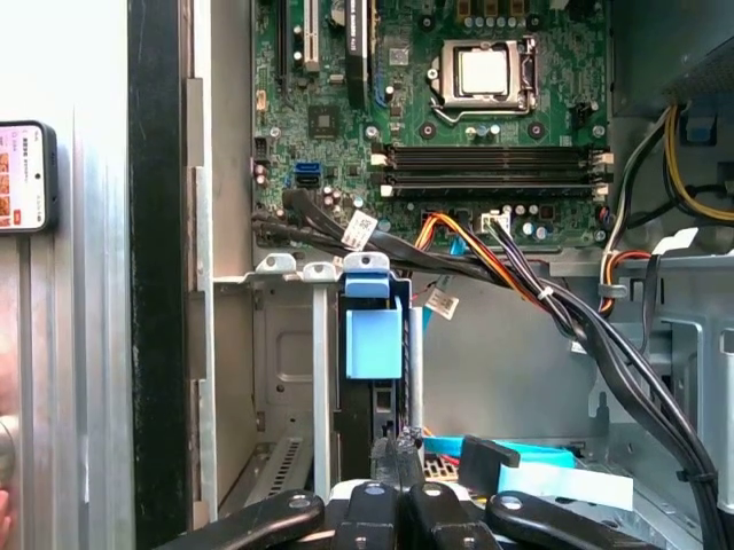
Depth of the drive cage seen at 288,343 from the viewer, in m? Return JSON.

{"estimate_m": 0.324}

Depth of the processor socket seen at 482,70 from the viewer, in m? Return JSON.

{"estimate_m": 0.304}

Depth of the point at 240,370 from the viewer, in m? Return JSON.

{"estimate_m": 0.285}

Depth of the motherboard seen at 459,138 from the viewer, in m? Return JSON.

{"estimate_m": 0.309}

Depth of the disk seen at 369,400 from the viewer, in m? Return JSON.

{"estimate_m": 0.175}

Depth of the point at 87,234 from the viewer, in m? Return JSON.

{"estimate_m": 0.326}

